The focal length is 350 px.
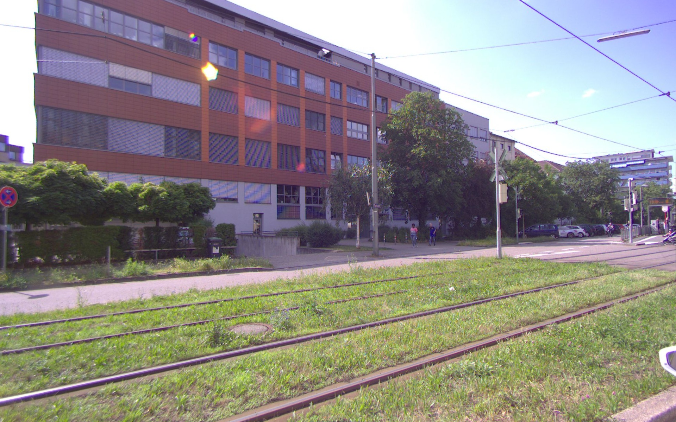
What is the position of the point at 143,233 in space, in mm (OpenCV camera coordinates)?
(-8714, 844, 15339)

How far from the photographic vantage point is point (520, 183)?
109 ft

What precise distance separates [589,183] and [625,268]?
62.7m

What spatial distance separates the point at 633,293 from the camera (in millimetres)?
6326

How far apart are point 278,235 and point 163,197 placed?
12.6 m

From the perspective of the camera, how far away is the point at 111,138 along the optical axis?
90.2 feet

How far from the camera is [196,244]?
16.5 meters

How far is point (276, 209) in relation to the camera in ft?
121

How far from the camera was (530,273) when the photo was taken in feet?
30.0

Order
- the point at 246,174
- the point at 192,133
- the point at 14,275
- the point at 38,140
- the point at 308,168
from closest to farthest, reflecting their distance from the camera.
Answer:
the point at 14,275, the point at 38,140, the point at 192,133, the point at 246,174, the point at 308,168

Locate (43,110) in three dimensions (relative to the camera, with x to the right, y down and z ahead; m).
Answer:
(-21.43, -7.13, 24.98)

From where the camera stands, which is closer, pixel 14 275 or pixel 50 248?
pixel 14 275

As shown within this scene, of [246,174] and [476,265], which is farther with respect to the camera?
[246,174]

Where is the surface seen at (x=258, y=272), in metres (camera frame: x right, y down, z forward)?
(-2.75, 1.92, 11.71)

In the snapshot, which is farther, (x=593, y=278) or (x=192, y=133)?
(x=192, y=133)

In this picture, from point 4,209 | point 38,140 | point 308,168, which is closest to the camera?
point 4,209

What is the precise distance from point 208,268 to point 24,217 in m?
7.19

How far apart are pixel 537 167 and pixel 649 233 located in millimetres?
21780

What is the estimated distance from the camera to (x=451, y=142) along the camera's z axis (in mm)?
31822

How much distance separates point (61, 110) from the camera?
2569cm

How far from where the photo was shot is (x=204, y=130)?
3203 centimetres

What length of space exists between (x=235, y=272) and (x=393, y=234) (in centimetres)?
1838

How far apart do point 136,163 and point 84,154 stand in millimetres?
3469
